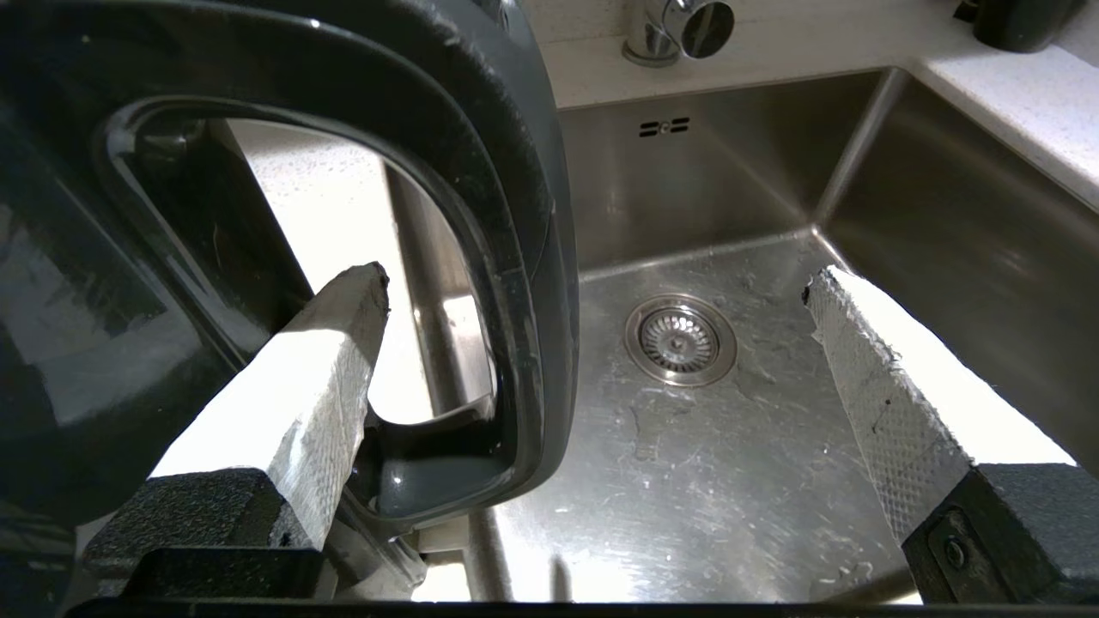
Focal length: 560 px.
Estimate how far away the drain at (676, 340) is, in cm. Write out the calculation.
Real span ≈ 11.7 cm
Opposite edges: (626, 340), (735, 340)
Span in pixels = 735 − 626 = 109 px
Depth = focal length × real span / span in pixels = 560 × 11.7 / 109 = 60.1 cm
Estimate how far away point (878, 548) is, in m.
0.468
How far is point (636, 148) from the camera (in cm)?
51.7
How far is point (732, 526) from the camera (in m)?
0.475
